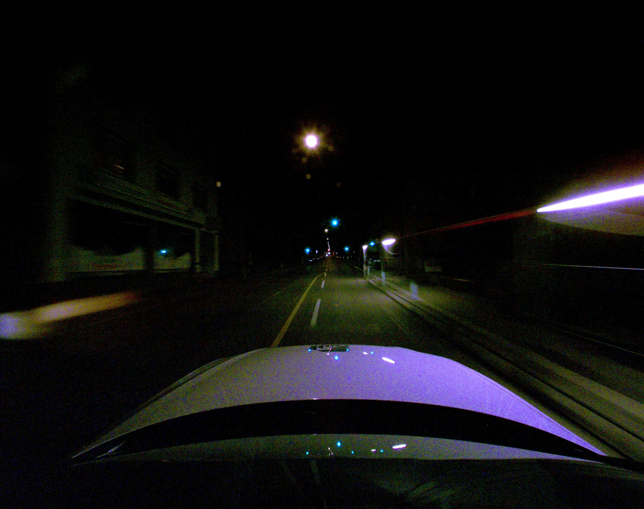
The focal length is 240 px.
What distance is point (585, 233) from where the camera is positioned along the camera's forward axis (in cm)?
1624

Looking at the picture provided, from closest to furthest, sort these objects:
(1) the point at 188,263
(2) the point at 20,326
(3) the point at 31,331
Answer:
(3) the point at 31,331
(2) the point at 20,326
(1) the point at 188,263

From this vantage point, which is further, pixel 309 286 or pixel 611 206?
pixel 611 206

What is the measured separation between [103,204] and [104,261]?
2.02 meters

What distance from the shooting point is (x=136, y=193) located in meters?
9.99

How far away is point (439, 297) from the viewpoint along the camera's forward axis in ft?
26.0

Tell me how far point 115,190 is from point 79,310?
436cm

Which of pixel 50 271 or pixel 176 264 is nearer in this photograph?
pixel 50 271

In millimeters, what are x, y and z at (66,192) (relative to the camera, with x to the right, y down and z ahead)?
(-8103, -1864, 7526)

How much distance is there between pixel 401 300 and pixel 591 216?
18.2 metres

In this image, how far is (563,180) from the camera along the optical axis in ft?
70.3

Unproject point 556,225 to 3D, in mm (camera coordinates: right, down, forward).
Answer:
(15650, -1875, 16410)

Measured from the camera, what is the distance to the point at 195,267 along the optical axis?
569 inches

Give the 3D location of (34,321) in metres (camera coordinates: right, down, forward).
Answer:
(-7.76, 1.79, 6.40)

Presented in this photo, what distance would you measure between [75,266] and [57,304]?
1.29m

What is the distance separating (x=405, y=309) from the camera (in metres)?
6.53

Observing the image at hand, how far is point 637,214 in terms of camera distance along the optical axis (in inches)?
636

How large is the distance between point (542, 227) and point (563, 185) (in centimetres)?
993

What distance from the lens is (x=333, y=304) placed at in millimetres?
7434

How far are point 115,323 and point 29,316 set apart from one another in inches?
112

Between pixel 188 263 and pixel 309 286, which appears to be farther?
pixel 188 263

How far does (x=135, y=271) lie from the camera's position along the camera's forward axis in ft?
33.4

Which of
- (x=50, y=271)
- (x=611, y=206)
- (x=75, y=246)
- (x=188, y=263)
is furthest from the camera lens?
(x=611, y=206)
